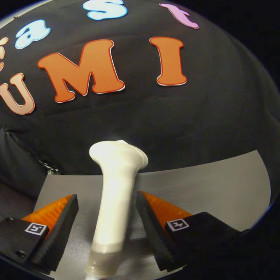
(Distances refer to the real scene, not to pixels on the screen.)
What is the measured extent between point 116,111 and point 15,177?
47.66 inches

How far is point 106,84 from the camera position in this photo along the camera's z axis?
568 millimetres

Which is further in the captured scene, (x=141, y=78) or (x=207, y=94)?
(x=207, y=94)

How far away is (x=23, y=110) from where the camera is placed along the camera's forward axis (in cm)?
56.8

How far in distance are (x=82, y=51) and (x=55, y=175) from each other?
0.606 meters

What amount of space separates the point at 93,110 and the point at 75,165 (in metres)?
0.706

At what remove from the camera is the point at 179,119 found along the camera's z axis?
0.797m

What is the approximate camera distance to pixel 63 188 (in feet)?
0.693

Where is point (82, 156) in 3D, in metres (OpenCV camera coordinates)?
(-0.467, 0.156, 0.957)

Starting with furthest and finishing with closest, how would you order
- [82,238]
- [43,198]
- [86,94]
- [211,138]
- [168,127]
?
[211,138], [168,127], [86,94], [43,198], [82,238]

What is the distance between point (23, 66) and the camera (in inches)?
13.66

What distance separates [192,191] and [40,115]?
2.907 ft

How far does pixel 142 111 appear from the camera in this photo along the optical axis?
2.372 feet

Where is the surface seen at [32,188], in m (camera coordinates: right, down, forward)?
(-1.059, 0.582, 0.864)

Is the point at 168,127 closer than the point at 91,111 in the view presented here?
No

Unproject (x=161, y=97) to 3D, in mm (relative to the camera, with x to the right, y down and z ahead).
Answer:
(133, -271, 681)

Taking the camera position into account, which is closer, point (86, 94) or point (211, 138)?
point (86, 94)

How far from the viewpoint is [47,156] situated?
968mm

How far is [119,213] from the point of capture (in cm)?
14.5

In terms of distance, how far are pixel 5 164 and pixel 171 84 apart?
4.998ft

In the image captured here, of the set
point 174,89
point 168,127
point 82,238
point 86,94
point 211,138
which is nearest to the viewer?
point 82,238

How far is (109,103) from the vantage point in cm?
65.4
